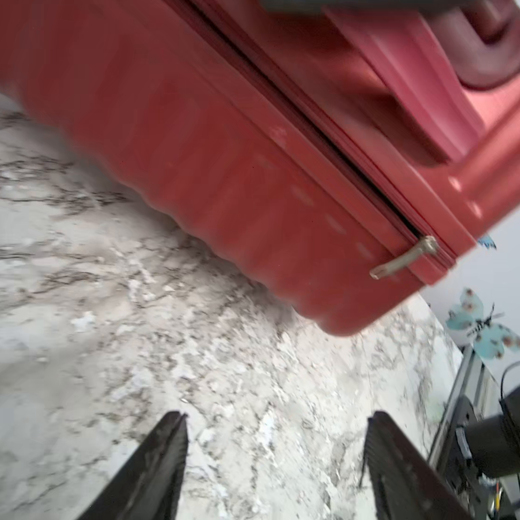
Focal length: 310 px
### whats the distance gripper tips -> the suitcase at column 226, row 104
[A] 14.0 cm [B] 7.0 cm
A

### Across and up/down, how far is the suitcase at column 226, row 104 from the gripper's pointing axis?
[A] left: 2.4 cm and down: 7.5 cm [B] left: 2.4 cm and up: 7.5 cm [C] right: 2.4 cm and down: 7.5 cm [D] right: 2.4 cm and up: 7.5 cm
B

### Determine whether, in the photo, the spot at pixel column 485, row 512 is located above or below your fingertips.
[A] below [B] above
A

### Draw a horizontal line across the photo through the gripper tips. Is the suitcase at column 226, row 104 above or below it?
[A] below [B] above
B

